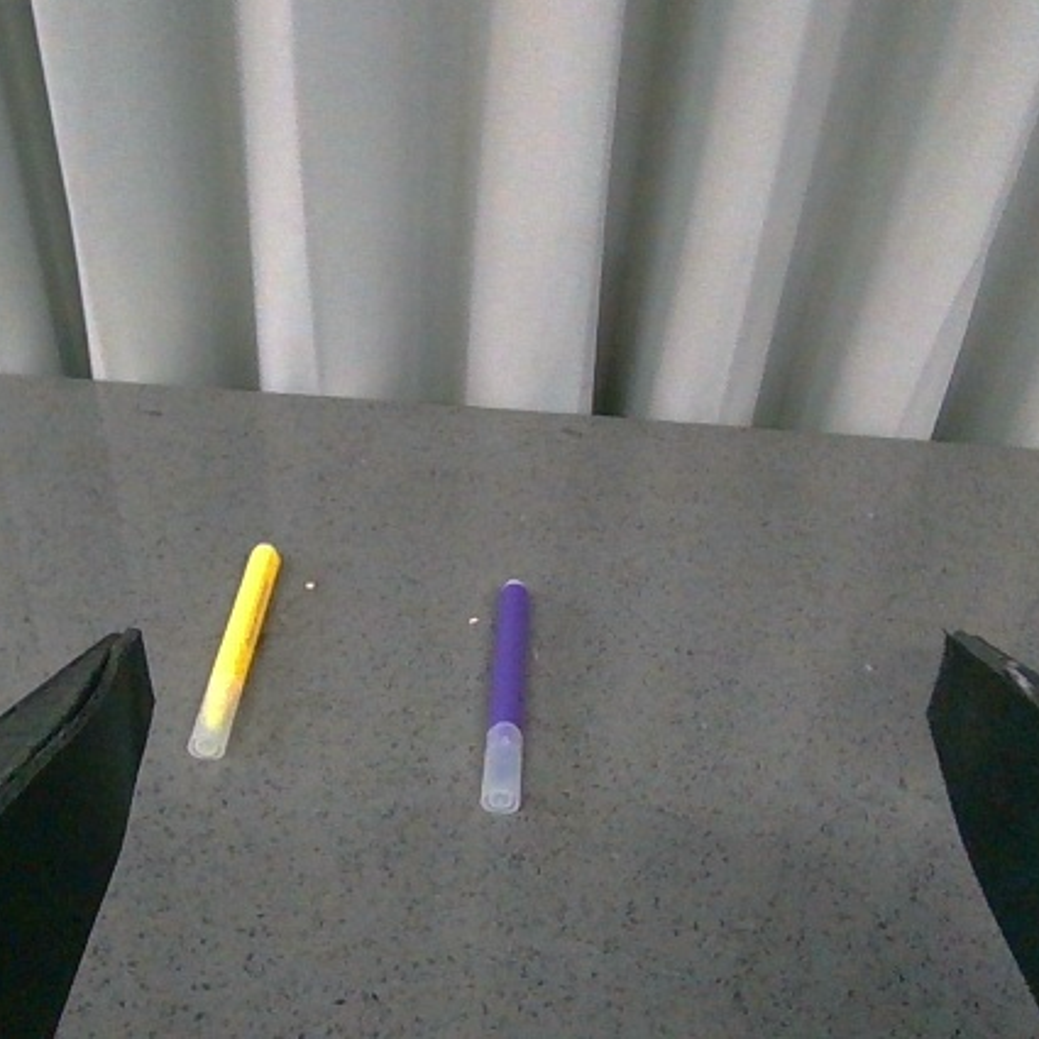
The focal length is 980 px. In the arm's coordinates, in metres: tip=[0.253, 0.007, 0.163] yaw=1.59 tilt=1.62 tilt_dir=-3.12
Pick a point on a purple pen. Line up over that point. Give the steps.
Purple pen: at (507, 695)
Spot straight below the gripper: below the picture
Gap right in the picture ≈ 0.027 m
Gap up in the picture ≈ 0.257 m
Picture right, in the arm's axes = (cos(yaw), sin(yaw)) = (cos(1.59), sin(1.59)) = (-0.019, 1.000)
Picture up, in the arm's axes = (-sin(yaw), cos(yaw)) = (-1.000, -0.019)
Move = gap right × picture right + gap up × picture up = 0.027 × (-0.019, 1.000) + 0.257 × (-1.000, -0.019) = (-0.258, 0.022) m
New position = tip + move = (0.253, 0.007) + (-0.258, 0.022) = (-0.005, 0.029) m
Distance to move = √((-0.258)² + 0.022²) = 0.259 m
Lined up to begin with (within 0.02 m)? 0.259 ≥ 0.02, so no
